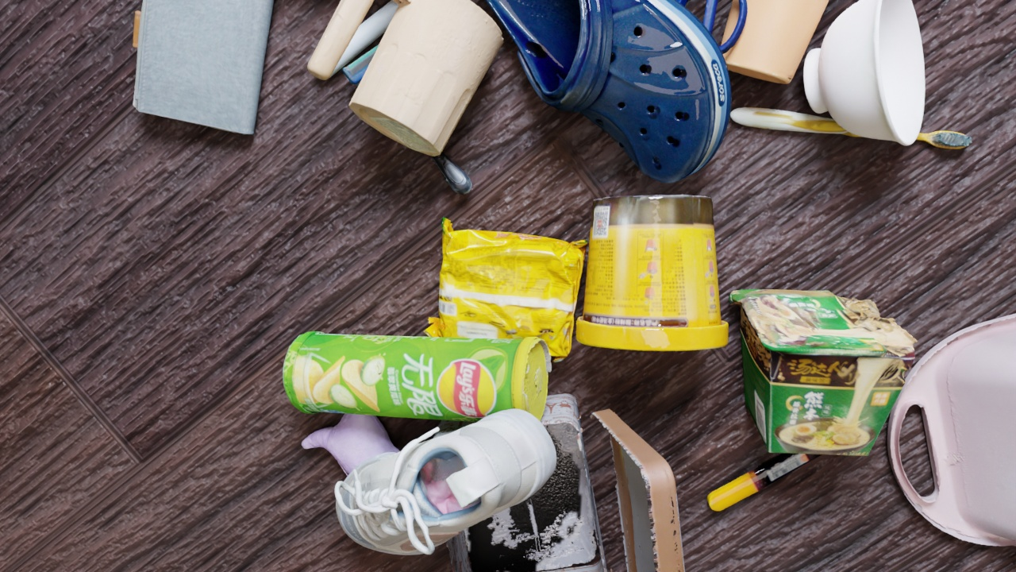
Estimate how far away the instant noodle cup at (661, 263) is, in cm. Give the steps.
Edges: (651, 195), (651, 351)
Physical size ≈ 12.3 cm
Apparent size = 351 − 195 = 156 px
Focal length ≈ 730 px
Distance from the camera = focal length × physical size ÷ apparent size = 730 × 12.3 ÷ 156 = 57.6 cm
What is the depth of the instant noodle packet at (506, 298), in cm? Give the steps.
Edges: (439, 276), (577, 298)
Physical size ≈ 12.0 cm
Apparent size = √((577 − 439)² + (298 − 276)²) = 140 px
Distance from the camera = focal length × physical size ÷ apparent size = 730 × 12.0 ÷ 140 = 62.6 cm
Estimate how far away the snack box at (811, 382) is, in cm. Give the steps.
Edges: (742, 363), (913, 363)
Physical size ≈ 13.8 cm
Apparent size = 913 − 742 = 171 px
Distance from the camera = focal length × physical size ÷ apparent size = 730 × 13.8 ÷ 171 = 58.9 cm
